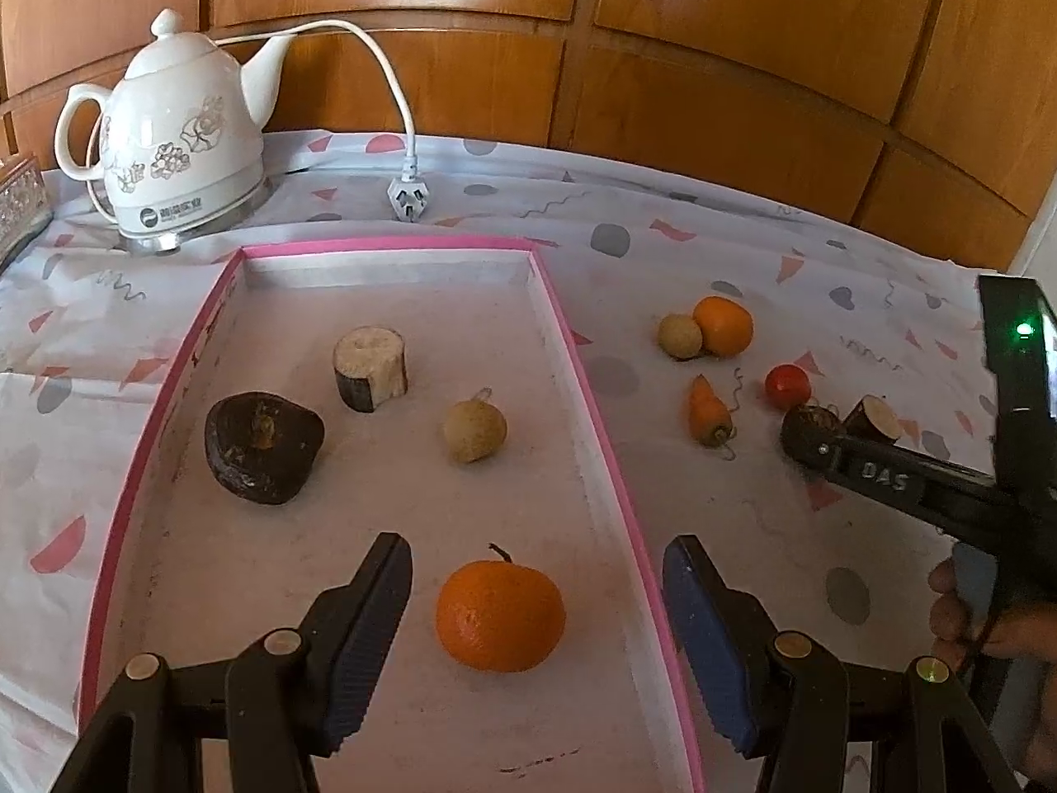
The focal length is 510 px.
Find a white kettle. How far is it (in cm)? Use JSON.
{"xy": [179, 159], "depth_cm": 27.2}
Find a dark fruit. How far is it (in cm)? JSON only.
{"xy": [259, 445], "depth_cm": 17.0}
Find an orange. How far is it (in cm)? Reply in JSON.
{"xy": [499, 615], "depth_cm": 13.2}
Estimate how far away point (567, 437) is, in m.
0.228
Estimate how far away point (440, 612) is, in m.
0.139
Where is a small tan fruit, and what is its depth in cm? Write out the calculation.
Pixel: (475, 431)
Edge pixels: (445, 443), (502, 415)
Size in the image = sqrt((502 - 445)**2 + (443 - 415)**2) = 64 px
Actual size ~ 2.6 cm
Distance from the camera = focal length * actual size / size in the image = 510 * 2.6 / 64 = 20.7 cm
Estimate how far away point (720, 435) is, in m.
0.239
